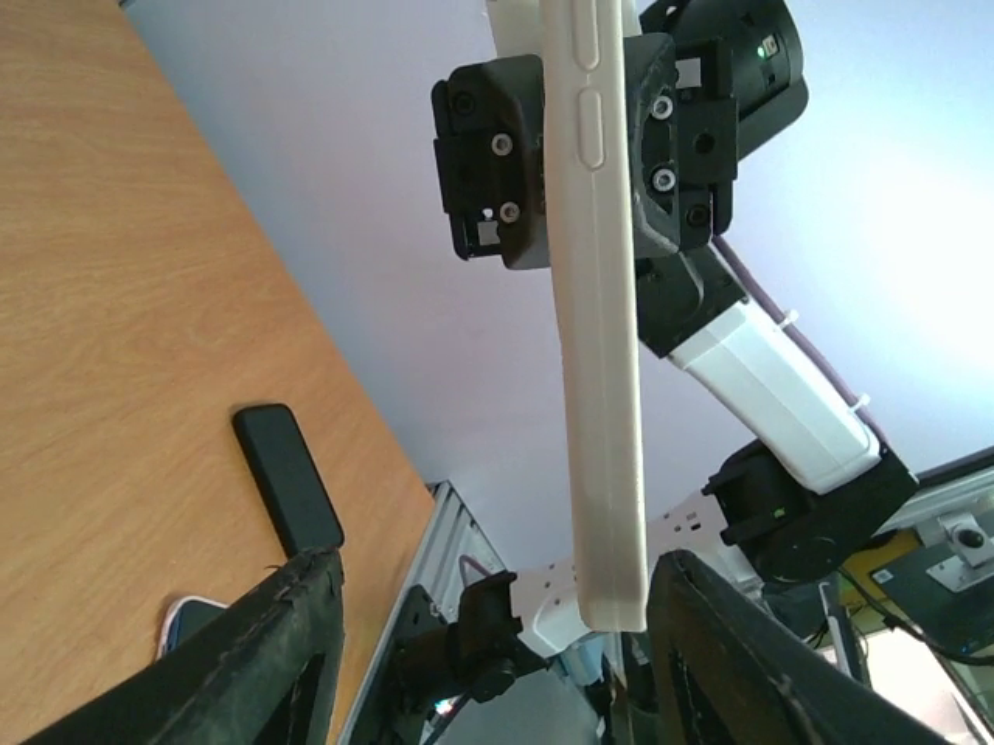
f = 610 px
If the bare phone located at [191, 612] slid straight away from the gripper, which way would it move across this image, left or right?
Left
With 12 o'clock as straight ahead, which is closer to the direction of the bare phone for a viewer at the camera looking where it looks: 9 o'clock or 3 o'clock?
9 o'clock
